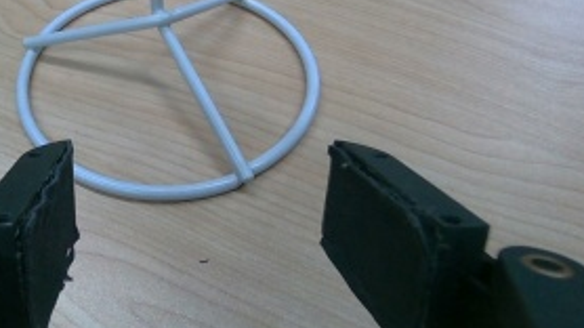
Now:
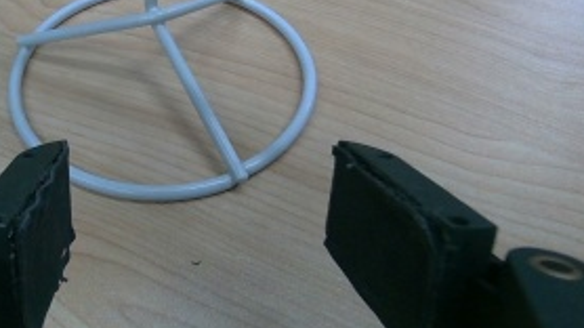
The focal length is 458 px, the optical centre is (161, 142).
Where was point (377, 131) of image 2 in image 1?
[379, 131]
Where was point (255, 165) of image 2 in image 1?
[260, 164]
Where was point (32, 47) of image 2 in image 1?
[39, 49]
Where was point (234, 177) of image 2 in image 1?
[240, 177]
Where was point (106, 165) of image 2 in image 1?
[113, 165]
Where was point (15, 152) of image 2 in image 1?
[21, 152]
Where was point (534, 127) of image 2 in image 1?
[534, 126]
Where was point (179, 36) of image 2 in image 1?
[184, 38]
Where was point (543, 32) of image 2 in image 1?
[542, 31]
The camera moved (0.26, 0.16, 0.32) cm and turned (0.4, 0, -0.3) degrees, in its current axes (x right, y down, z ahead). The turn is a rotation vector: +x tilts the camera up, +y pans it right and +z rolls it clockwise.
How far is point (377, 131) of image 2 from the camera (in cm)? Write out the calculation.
Match in image 1: (379, 131)
Lens distortion: small
Without the rotation = (379, 131) rotated by (-0.4, 0, 0.3) degrees = (379, 135)
Shift in y = 135 - 131 = 4 px, too small to triangulate
Depth by eye ≈ 18.4 cm
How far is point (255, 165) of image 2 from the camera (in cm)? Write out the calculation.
Match in image 1: (260, 164)
Lens distortion: small
Without the rotation = (260, 164) rotated by (-0.4, 0, 0.3) degrees = (260, 168)
Shift in x = 260 - 255 = 5 px, too small to triangulate
Depth by eye ≈ 17.1 cm
